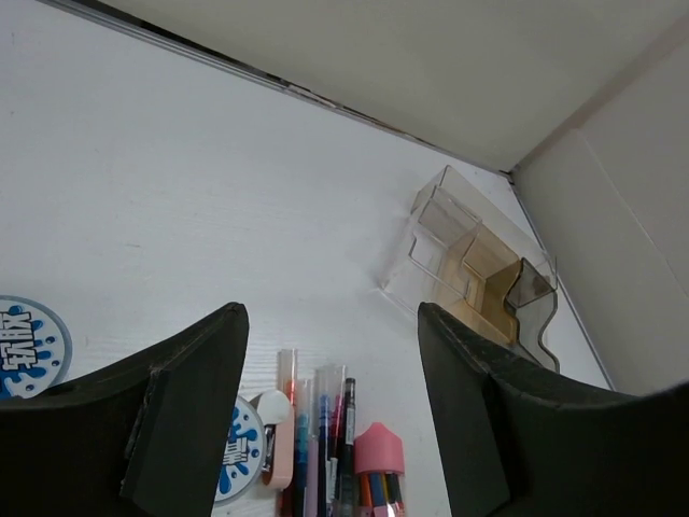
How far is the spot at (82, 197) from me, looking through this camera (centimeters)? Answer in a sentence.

The distance from the camera to the spot at (82, 197) is 33.9 centimeters.

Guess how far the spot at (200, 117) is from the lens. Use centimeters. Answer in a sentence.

The distance between the lens and the spot at (200, 117) is 46.8 centimeters.

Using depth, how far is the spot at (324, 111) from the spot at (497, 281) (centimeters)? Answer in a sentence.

The straight-line distance between the spot at (324, 111) and the spot at (497, 281) is 35.3 centimeters.

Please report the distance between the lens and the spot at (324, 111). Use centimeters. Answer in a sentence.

In camera coordinates, the spot at (324, 111) has a depth of 62.3 centimeters.

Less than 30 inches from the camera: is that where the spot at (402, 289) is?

Yes

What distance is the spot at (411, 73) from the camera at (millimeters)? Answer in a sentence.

In this image, the depth of the spot at (411, 73) is roughly 661 millimeters.

